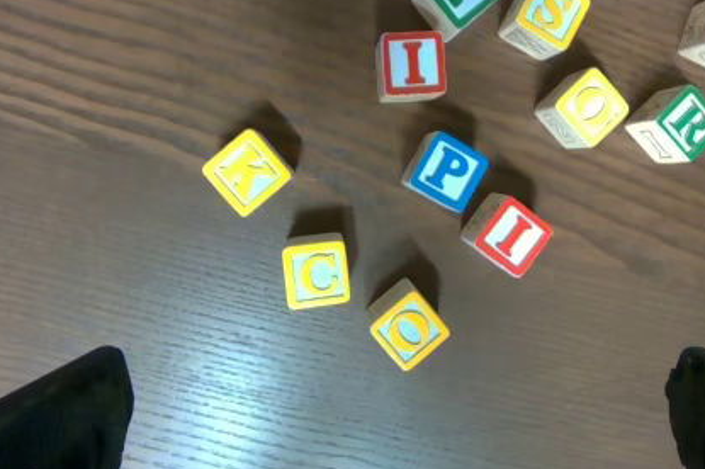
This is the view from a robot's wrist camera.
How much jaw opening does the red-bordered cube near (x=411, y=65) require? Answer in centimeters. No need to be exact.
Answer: Just about 3 centimeters.
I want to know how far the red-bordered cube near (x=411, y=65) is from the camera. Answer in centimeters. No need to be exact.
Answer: The red-bordered cube near (x=411, y=65) sits about 26 centimeters away.
